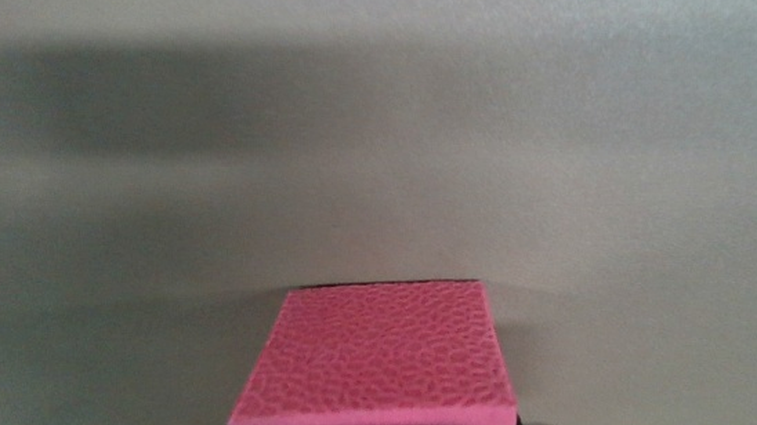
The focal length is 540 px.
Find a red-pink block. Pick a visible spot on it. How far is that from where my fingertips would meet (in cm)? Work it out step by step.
Where the fingertips would meet: at (387, 391), depth ≈ 16.4 cm
Red-pink block: at (375, 416), depth ≈ 11.1 cm
Forward = object depth − fingertip depth = 11.1 − 16.4 = -5.3 cm
Right of the fingertips ≈ 0.1 cm
Down from the fingertips ≈ -1.4 cm
Straight-line distance = √(forward² + right² + down²) = √((-5.3)² + 0.1² + (-1.4)²) = 5.5 cm
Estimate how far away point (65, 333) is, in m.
0.172
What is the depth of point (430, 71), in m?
0.145
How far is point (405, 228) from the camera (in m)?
0.160
